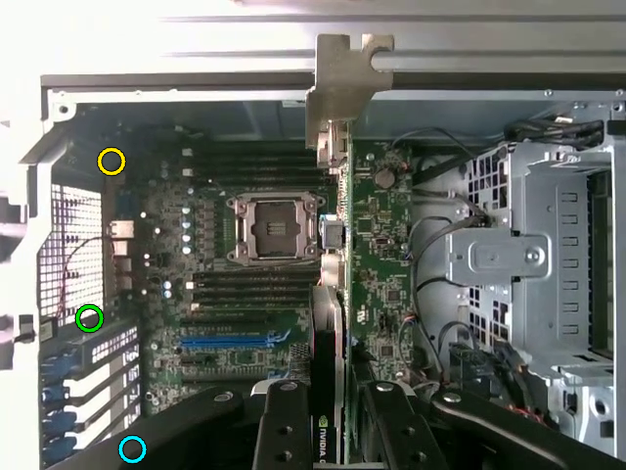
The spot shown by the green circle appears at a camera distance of 33.9 cm.
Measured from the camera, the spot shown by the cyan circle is 7.6 cm away.
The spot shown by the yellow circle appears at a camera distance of 33.8 cm.
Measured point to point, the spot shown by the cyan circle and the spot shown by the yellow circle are 31.7 cm apart.
